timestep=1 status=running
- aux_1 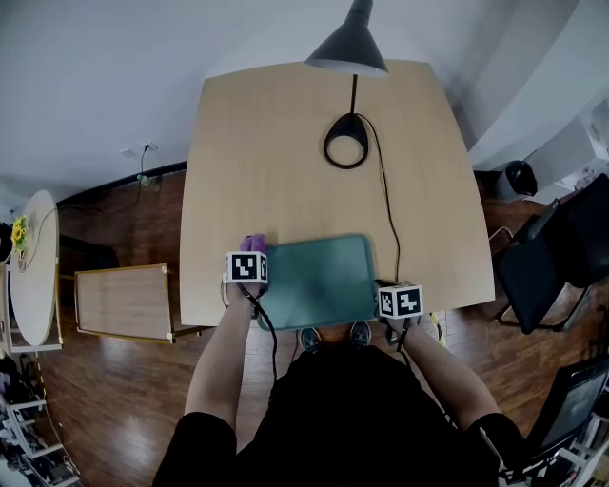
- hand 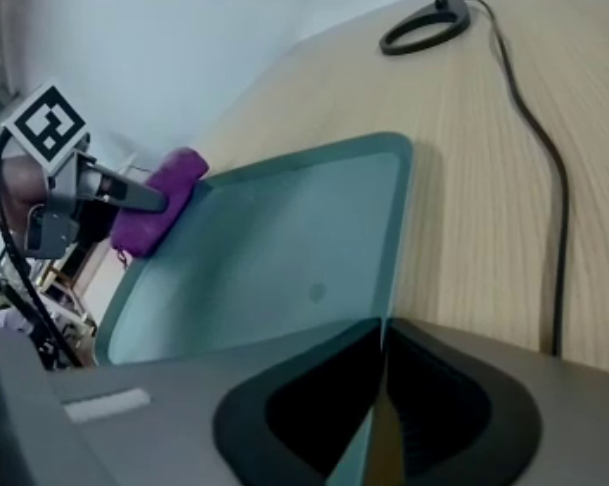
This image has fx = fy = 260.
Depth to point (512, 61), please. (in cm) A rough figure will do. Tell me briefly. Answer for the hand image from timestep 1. About 15 cm from the camera.
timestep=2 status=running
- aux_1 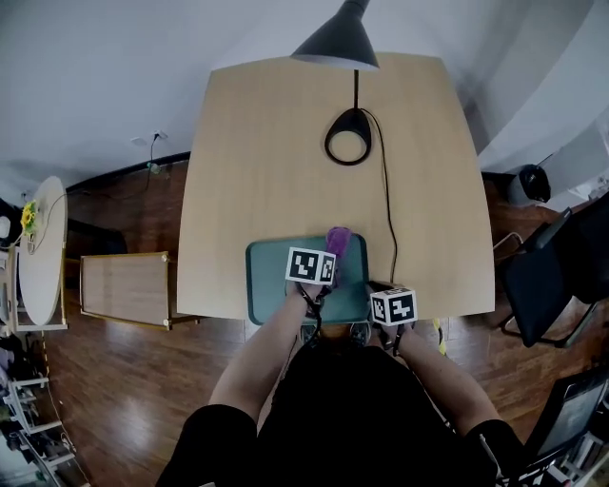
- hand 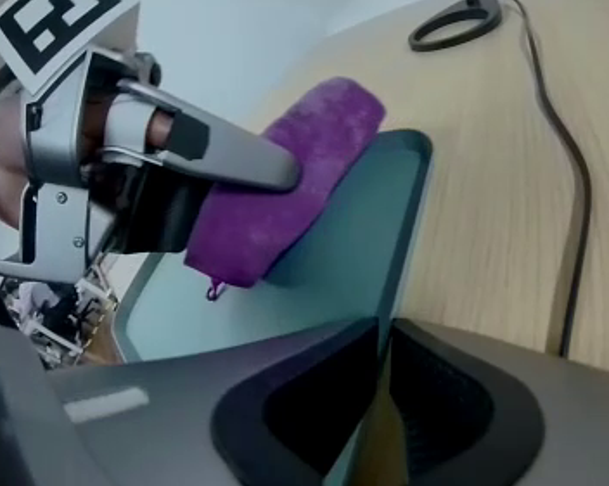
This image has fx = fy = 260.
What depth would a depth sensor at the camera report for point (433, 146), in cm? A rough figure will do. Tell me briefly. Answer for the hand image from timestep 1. Depth: 16 cm.
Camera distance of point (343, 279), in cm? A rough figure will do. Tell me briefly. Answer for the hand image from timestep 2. That's 15 cm.
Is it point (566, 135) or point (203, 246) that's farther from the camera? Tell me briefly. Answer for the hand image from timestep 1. It would be point (203, 246).
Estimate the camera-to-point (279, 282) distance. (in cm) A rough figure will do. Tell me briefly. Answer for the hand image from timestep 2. Point (279, 282) sits about 18 cm away.
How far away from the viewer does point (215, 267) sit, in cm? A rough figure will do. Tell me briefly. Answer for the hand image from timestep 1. I'd say 23 cm.
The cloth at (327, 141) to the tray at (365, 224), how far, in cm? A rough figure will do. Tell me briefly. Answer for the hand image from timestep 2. Estimated: 6 cm.
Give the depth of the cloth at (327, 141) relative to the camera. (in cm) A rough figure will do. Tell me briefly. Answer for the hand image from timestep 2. Around 15 cm.
